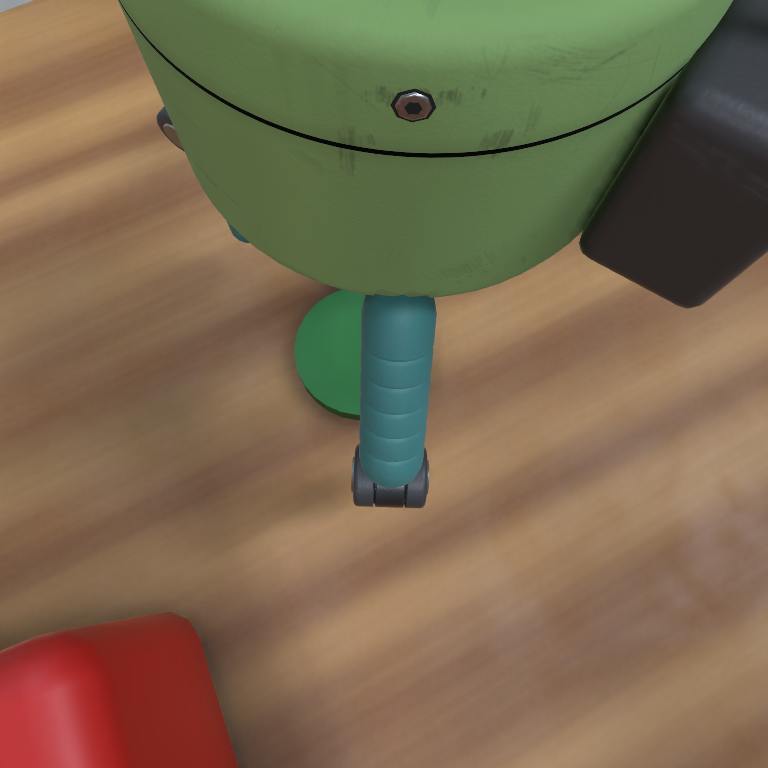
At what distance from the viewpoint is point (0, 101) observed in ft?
0.858

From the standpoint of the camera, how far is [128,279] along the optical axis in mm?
237

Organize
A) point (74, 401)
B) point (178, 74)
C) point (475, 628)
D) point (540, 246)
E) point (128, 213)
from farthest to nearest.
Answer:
point (128, 213) → point (74, 401) → point (475, 628) → point (540, 246) → point (178, 74)

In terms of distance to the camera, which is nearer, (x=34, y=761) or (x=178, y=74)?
(x=178, y=74)

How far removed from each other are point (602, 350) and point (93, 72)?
247 mm

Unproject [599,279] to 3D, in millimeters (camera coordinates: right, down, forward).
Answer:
(85, -41, 241)

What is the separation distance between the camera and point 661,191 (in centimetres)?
7.8

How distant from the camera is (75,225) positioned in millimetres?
244

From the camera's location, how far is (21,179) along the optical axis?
0.250m

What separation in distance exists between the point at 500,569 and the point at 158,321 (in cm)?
15.5

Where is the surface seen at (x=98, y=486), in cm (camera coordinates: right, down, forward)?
(-10.0, 3.6, 21.3)

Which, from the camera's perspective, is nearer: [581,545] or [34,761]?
[34,761]

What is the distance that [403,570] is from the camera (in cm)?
20.6

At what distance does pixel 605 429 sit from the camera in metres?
0.222

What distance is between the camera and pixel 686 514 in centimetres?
21.4

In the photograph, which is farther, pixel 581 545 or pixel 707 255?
pixel 581 545

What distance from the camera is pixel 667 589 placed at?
20.6cm

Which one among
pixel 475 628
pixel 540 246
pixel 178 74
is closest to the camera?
pixel 178 74

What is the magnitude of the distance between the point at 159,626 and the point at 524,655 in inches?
4.52

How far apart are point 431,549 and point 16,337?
0.569 feet

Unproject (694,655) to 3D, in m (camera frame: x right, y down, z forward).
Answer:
(0.102, 0.089, 0.200)

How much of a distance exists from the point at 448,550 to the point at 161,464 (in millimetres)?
105

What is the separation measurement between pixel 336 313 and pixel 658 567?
144 mm
